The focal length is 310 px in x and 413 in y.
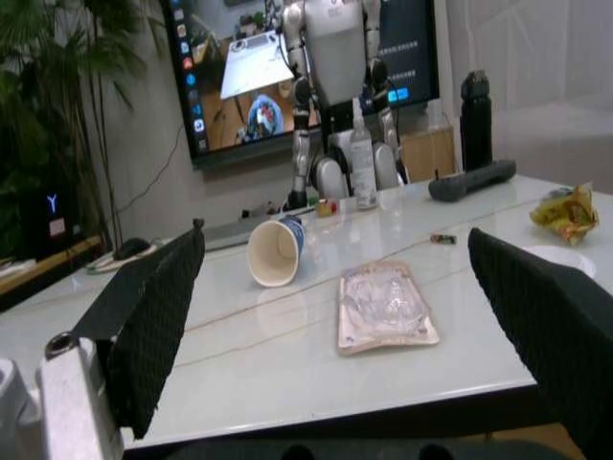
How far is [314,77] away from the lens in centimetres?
110.7

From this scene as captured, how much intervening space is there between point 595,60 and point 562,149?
0.276m

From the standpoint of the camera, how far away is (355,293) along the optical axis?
435 mm

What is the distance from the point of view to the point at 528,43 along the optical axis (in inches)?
56.48

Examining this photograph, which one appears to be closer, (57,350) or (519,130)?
(57,350)

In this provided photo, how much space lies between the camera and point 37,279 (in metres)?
1.316

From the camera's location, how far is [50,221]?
149.9cm

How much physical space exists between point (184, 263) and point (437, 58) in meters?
2.604

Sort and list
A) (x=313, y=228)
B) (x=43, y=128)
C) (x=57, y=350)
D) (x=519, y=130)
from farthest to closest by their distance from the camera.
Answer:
1. (x=43, y=128)
2. (x=519, y=130)
3. (x=313, y=228)
4. (x=57, y=350)

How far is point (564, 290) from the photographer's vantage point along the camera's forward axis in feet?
0.256

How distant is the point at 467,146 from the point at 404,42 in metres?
1.710

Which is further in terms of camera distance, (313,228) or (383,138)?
(383,138)

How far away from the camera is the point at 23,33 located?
194.1 centimetres

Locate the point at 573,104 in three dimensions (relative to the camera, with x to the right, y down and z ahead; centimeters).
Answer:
(109.8, -38.3, 124.4)

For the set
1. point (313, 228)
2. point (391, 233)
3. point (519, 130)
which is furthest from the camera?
point (519, 130)

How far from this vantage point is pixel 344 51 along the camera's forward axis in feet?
3.486

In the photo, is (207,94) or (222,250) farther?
(207,94)

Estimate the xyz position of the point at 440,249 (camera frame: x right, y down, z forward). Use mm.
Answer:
(225, 23, 508)

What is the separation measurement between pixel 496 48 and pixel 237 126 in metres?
1.777

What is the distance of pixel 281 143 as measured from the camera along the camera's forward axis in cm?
244.0

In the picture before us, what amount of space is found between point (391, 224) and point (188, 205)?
2.335 metres

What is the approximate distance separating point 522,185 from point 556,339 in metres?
0.780

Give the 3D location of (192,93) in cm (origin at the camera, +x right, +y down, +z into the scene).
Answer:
(-86.7, -81.0, 242.6)
